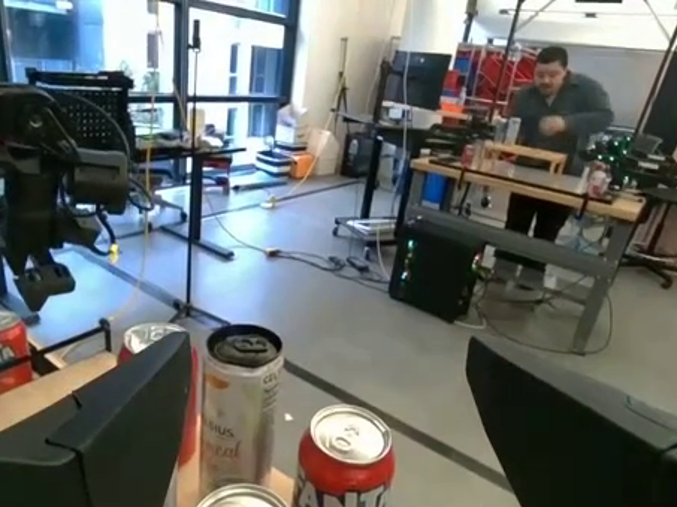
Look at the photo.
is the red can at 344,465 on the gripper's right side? Yes
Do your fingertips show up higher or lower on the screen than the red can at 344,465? The fingertips are higher in the image.
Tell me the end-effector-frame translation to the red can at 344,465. Measured from the fingertips in gripper coordinates, the red can at 344,465 lies 0.02 m right, 0.16 m down and 0.14 m forward.
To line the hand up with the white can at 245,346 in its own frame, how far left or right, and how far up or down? To center the white can at 245,346 on the tool axis, the gripper moves 0.05 m left and 0.12 m down.
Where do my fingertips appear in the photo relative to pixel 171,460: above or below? In the photo, the fingertips are above pixel 171,460.
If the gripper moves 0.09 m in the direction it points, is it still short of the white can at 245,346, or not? Yes
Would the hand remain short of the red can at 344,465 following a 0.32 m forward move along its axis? No
